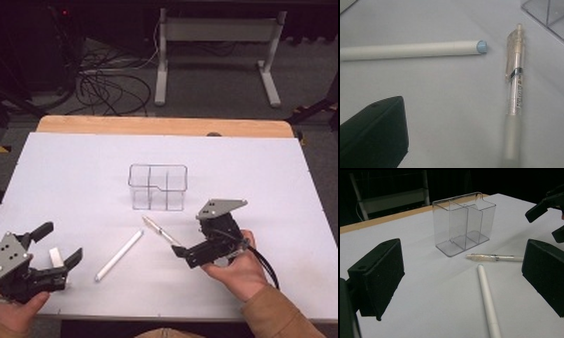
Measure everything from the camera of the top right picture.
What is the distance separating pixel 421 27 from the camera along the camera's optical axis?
24.5cm

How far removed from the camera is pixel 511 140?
0.497 feet

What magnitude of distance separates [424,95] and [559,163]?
118 mm

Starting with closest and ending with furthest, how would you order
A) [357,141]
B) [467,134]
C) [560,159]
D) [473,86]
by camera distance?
[357,141], [560,159], [467,134], [473,86]

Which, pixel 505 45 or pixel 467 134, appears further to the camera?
pixel 505 45

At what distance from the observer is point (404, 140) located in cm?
9.0

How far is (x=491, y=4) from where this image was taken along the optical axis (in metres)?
0.241

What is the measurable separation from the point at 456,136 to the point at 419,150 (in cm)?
2.8

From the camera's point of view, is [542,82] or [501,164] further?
[542,82]

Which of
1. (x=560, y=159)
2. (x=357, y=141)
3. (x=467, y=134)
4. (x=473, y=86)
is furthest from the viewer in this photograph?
(x=473, y=86)

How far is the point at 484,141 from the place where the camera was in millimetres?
162

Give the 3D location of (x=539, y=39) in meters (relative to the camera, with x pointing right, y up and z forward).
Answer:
(0.081, 0.042, 0.200)

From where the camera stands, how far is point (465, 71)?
0.200m

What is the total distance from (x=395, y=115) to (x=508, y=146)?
3.65 inches

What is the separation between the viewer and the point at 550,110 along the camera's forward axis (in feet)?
0.526

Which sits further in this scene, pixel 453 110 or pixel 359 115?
pixel 453 110

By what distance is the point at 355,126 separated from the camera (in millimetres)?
72

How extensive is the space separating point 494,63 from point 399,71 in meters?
0.087

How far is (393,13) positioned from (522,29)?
14.8 centimetres

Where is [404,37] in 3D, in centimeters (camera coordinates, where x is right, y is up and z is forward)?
(-4.7, 4.8, 24.4)

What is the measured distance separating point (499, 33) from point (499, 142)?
0.353ft

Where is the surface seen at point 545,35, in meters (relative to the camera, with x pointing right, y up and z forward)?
(0.088, 0.046, 0.201)

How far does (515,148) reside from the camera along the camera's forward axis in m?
0.148
